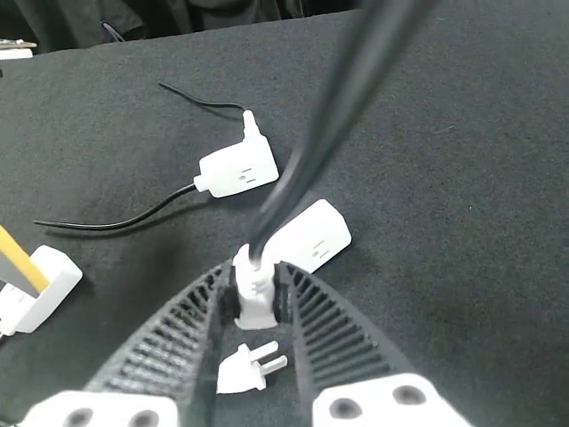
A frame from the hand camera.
- depth reading for the white two-prong plug located at x=252, y=302 (m): 0.124
- the outlet socket located at x=313, y=236 distance to camera (m): 0.221
- the spot at pixel x=290, y=138 camera depth (m): 0.288
- the spot at pixel x=51, y=87 → the spot at pixel x=65, y=340 length (m): 0.263
- the spot at pixel x=65, y=340 depth (from camera) (m): 0.242
- the spot at pixel x=20, y=77 rearward offset from the spot at pixel x=495, y=92 (m): 0.147
- viewer distance to the spot at pixel x=51, y=87 (m): 0.392
- Euclidean the spot at pixel x=20, y=77–the white two-prong plug located at x=252, y=302 (m): 0.423
